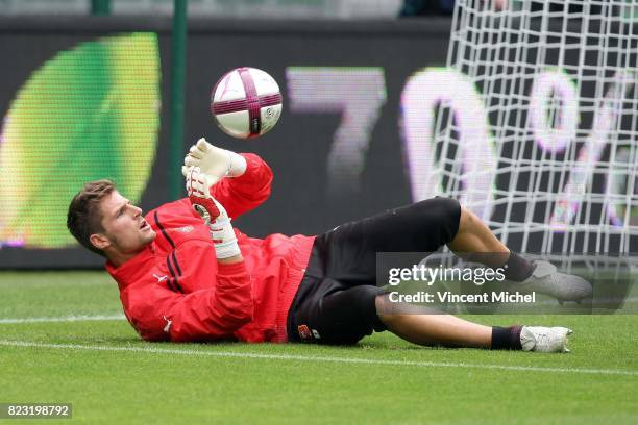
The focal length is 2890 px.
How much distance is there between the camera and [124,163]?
24.9 metres

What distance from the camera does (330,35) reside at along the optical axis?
2548cm

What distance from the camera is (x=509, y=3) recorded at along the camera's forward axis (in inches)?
869

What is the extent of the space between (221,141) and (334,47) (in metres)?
1.35

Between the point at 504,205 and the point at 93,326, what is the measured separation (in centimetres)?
876

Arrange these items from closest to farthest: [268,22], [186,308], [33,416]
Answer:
1. [33,416]
2. [186,308]
3. [268,22]

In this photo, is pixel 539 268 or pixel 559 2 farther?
pixel 559 2

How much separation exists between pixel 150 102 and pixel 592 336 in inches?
402

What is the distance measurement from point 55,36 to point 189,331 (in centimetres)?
1088

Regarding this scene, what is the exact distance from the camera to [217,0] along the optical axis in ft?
131

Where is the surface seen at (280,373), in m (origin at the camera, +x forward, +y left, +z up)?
(12.26, 0.16, -0.68)

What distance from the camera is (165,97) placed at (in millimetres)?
25062

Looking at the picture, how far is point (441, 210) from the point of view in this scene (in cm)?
1416

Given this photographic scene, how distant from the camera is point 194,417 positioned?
10.2m

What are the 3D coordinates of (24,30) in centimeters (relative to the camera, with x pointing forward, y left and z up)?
(2470, 252, 155)

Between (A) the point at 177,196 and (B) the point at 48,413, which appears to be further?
(A) the point at 177,196

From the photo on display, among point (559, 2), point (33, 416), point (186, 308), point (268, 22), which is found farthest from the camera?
point (268, 22)

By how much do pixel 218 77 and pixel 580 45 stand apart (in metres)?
4.37

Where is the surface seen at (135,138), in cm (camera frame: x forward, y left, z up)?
(2491, 159, 64)

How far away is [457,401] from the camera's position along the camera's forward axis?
10805 mm

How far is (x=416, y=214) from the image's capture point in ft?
46.5

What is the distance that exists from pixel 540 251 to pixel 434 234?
399 inches
